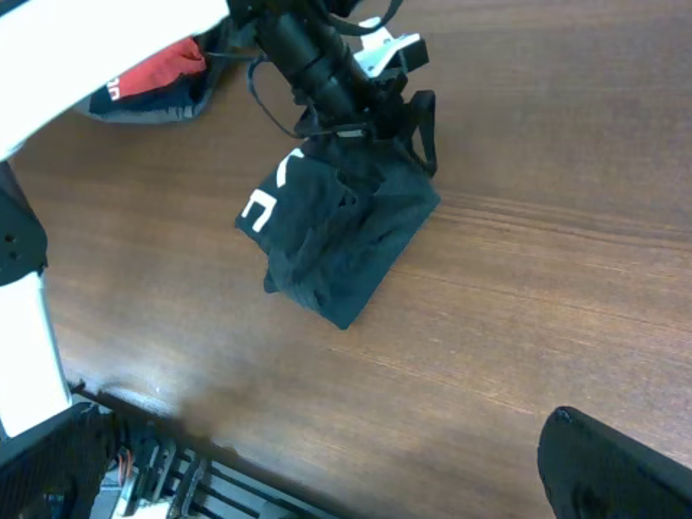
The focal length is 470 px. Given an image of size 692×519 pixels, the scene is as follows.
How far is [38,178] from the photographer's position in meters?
0.855

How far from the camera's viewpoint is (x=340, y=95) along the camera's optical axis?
390mm

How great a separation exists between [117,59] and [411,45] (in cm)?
26.4

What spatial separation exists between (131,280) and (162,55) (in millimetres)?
352

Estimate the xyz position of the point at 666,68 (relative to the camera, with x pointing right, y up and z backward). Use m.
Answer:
(0.339, 0.203, -0.508)

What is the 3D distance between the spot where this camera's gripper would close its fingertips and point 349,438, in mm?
418

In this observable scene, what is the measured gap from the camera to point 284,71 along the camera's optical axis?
0.376 meters

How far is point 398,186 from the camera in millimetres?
499

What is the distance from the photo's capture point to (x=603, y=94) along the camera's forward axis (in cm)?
52.2

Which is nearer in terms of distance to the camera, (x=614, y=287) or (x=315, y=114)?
(x=315, y=114)

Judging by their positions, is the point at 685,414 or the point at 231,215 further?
the point at 231,215

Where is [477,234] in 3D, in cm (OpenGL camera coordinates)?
(14.2, 2.7, -51.4)

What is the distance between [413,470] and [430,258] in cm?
21.8

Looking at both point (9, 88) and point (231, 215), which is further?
point (231, 215)

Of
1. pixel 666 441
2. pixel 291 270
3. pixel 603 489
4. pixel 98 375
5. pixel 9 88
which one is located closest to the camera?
pixel 603 489

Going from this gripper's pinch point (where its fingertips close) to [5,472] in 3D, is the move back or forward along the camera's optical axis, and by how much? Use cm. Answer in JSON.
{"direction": "back", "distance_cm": 3.1}

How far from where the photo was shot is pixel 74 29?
0.258 meters

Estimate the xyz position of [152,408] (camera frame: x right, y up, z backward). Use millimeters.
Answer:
(-247, -190, -582)

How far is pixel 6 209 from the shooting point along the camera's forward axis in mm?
274

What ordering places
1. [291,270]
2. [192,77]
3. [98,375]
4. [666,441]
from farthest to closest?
[192,77], [98,375], [291,270], [666,441]

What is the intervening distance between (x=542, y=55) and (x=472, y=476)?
477mm

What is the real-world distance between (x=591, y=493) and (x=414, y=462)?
405 mm

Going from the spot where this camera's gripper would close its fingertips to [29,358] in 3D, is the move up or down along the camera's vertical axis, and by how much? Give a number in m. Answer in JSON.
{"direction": "down", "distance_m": 0.047}

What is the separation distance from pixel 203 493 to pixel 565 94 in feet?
1.958

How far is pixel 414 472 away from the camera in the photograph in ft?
1.483

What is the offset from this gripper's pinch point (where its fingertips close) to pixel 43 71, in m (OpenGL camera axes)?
(-0.169, 0.143, -0.164)

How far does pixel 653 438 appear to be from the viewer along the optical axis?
398 millimetres
